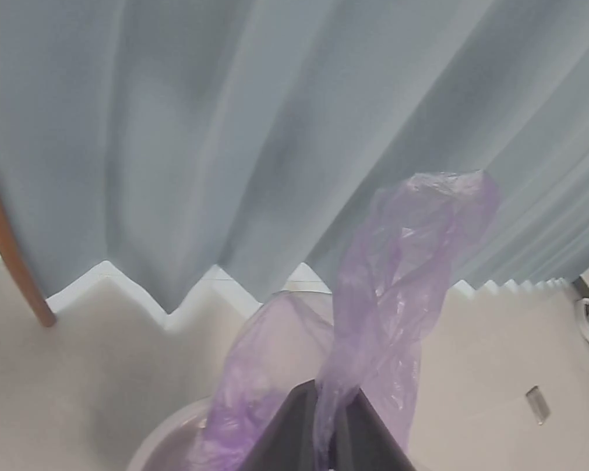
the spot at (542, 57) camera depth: 10.8 inches
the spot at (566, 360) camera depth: 36.5 inches
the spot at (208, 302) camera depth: 21.9 inches
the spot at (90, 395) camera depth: 14.6 inches
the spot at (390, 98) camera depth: 10.8 inches
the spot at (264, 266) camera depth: 19.2 inches
